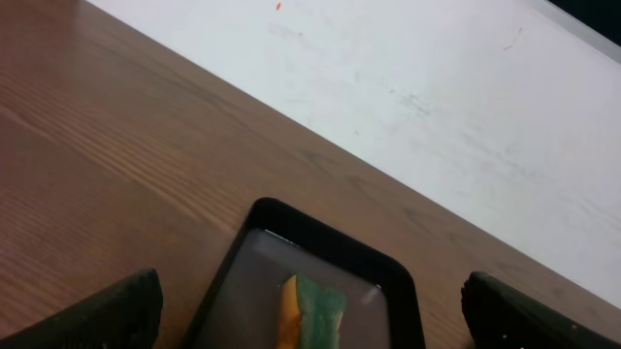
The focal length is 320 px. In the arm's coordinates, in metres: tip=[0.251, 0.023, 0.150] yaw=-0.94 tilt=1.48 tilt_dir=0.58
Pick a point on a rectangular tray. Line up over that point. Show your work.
Rectangular tray: pixel (246, 285)
Where the gripper would land: below the image
Gap right in the image: about 0.021 m
Gap up in the image: about 0.120 m
Image right, in the arm's axes = (cos(yaw), sin(yaw)) = (cos(-0.94), sin(-0.94)) = (0.590, -0.808)
Image up, in the arm's axes = (-sin(yaw), cos(yaw)) = (0.808, 0.590)
Move = gap right * image right + gap up * image up = 0.021 * (0.590, -0.808) + 0.120 * (0.808, 0.590) = (0.109, 0.054) m
Target = tip + move = (0.251, 0.023) + (0.109, 0.054) = (0.360, 0.077) m
Length of the move = sqrt(0.109^2 + 0.054^2) = 0.122 m
Lined up already (within 0.02 m)? 0.122 >= 0.02, so no
